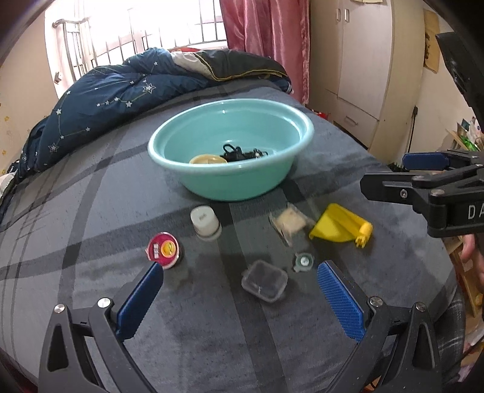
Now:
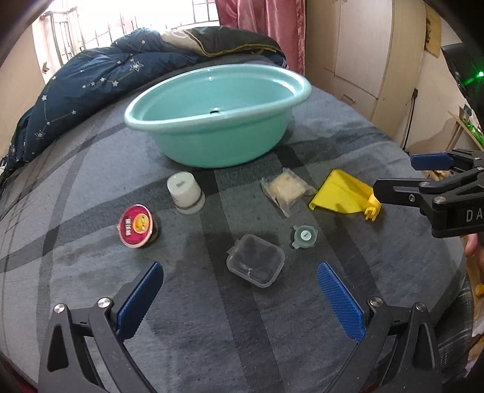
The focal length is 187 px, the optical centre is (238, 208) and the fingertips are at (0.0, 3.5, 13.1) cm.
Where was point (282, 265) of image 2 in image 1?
[285, 285]
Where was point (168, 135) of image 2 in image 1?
[190, 176]
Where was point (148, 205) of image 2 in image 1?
[172, 232]
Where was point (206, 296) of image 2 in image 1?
[224, 309]
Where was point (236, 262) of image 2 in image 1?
[249, 282]
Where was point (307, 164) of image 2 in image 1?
[308, 198]
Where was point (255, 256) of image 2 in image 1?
[264, 278]
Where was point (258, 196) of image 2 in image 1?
[266, 228]
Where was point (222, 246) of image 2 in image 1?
[237, 270]
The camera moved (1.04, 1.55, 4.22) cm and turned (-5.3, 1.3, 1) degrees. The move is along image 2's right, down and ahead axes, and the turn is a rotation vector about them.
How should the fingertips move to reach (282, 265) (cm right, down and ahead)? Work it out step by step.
Match in image 1: (285, 285)
Lens distortion: small
Corrected for the turn = (285, 285) rotated by (5.3, -1.3, -1) degrees = (280, 264)
Disparity in x = 280 - 282 = -2 px, too small to triangulate
Estimated depth: about 15.6 cm
Right of the camera: about 3.8 cm
Down from the camera: about 5.0 cm
Offset = (right, down, depth) - fingertips = (3.8, 5.0, 15.6) - (0.0, 3.5, 13.1) = (3.8, 1.5, 2.5) cm
Would closing now pinch that exact spot? no
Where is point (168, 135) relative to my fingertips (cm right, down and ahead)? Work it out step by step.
Match in image 1: (190, 176)
Lens distortion: too large to triangulate
Estimated depth: about 17.6 cm
Right of the camera: about -7.4 cm
Down from the camera: about -7.7 cm
Offset = (right, down, depth) - fingertips = (-7.4, -7.7, 17.6) - (0.0, 3.5, 13.1) = (-7.4, -11.2, 4.5) cm
Would closing now pinch that exact spot? no
